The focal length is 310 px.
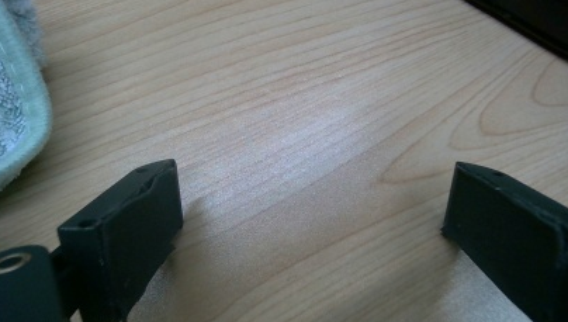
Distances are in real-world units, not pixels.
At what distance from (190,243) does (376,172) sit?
6.5cm

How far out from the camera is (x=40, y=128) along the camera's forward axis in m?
0.090

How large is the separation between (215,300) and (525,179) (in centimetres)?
11.0

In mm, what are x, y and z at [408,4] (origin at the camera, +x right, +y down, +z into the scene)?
(61, -76, 147)

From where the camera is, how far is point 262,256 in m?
0.092

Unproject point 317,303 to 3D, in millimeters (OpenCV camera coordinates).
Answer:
(9, 40, 86)

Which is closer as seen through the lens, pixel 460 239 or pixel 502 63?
pixel 460 239

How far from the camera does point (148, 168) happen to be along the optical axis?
7.9 cm

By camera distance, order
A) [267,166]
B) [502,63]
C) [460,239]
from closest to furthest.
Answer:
[460,239] < [267,166] < [502,63]

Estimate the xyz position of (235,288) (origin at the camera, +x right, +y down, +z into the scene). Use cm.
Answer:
(-1.4, 3.7, 8.8)

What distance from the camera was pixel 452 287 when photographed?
89mm

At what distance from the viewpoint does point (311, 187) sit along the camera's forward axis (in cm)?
10.3

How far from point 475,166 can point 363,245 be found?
0.038 meters

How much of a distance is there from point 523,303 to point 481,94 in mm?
87

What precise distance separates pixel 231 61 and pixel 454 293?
0.115m

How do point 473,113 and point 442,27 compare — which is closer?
point 473,113

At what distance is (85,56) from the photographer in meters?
0.129

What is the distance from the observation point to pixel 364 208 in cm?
9.9

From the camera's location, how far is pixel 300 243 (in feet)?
0.308

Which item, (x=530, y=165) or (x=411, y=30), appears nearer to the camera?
(x=530, y=165)

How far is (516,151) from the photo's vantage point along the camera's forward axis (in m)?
0.110

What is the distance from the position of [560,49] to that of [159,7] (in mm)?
184

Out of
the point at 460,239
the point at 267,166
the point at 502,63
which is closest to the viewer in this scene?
the point at 460,239
